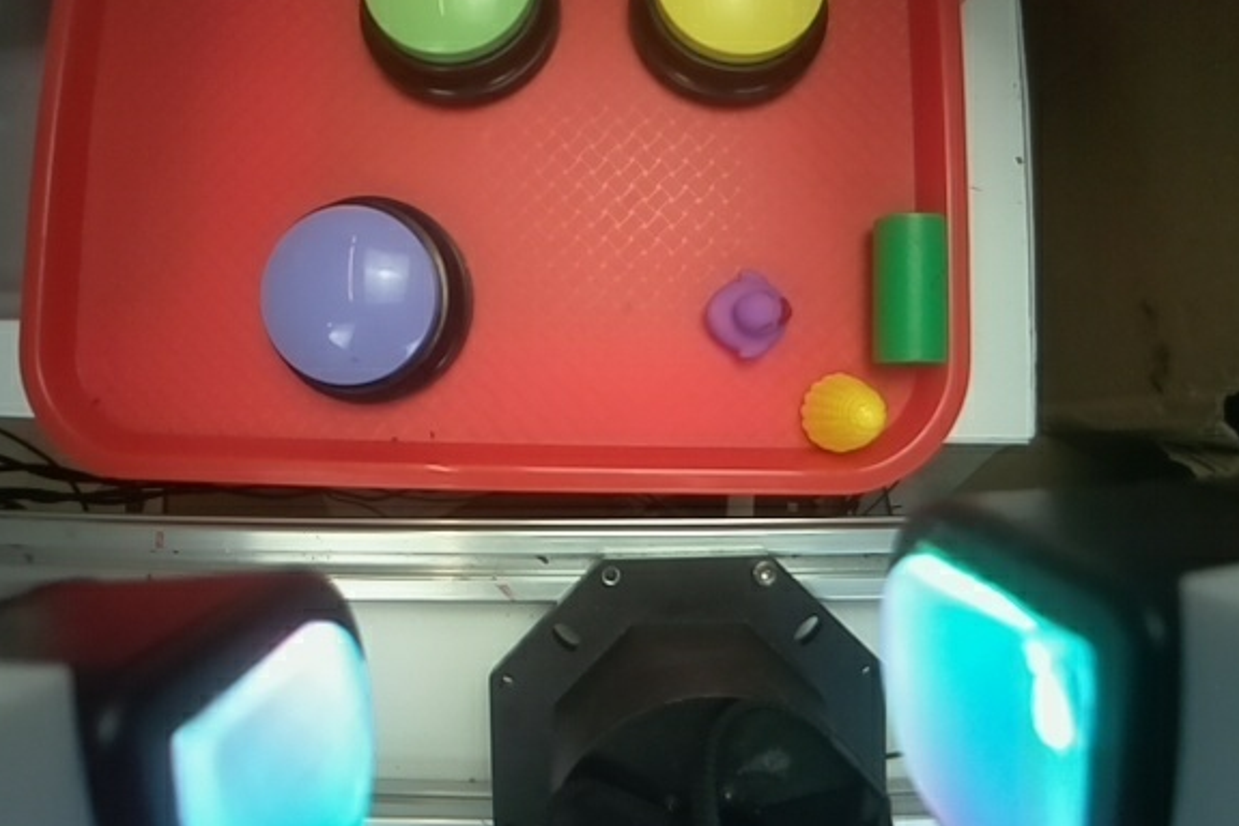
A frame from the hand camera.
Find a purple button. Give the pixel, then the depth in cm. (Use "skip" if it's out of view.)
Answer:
(358, 297), 27.4cm
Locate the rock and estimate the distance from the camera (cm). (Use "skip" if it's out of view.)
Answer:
skip
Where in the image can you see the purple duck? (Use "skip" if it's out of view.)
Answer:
(745, 310)
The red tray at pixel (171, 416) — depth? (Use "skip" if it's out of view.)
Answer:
Approximately 29.9cm.
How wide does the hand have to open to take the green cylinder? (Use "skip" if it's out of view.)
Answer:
Approximately 2.9cm.
